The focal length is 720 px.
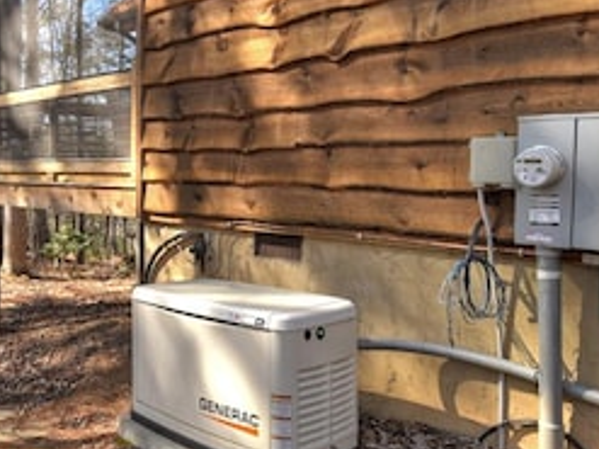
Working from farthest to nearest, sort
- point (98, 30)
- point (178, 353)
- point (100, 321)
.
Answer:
point (100, 321) → point (98, 30) → point (178, 353)

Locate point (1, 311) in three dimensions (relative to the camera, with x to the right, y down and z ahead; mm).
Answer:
(-3277, 955, 7593)

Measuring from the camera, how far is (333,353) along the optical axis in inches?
125

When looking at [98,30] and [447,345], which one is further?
[98,30]

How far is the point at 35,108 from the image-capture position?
6.03 m

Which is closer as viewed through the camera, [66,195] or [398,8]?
[398,8]

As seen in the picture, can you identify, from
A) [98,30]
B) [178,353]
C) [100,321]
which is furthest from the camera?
[100,321]

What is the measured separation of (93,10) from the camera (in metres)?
5.74

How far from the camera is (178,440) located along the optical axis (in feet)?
11.5

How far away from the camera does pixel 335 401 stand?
126 inches

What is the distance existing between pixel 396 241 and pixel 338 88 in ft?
2.80

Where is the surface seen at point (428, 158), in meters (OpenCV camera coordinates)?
(0.58, -0.31, 3.49)

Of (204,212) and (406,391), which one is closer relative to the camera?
(406,391)

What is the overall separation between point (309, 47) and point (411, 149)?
86cm

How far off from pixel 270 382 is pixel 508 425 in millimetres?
1117

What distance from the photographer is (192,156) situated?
4657mm

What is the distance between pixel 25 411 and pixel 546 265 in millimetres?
3415

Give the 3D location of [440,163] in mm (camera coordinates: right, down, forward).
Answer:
(622, -287, 3445)

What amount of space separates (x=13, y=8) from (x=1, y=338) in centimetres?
309

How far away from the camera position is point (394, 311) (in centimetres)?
376

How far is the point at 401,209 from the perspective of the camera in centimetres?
361

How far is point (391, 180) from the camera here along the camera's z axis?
3635 mm

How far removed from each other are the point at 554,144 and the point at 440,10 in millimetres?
858
